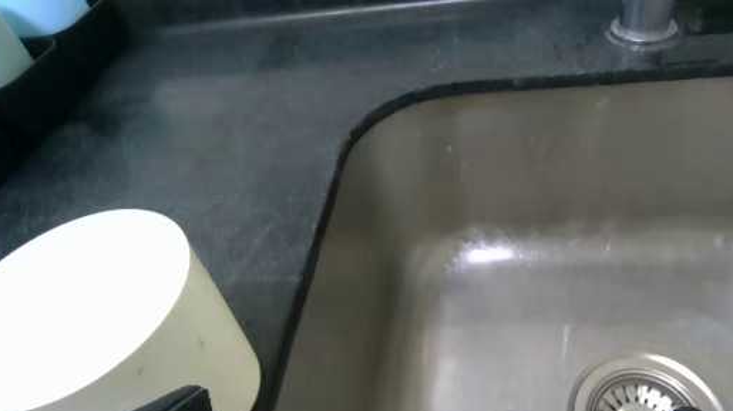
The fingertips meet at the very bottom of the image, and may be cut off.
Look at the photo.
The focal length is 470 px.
the faucet in-plane fingertip correction:
15.4 centimetres to the right, then 6.2 centimetres up
the drain @ (631, 391) left/right of gripper:
right
the white cup @ (113, 329) left-right offset relative to the gripper:
9.9 centimetres to the left
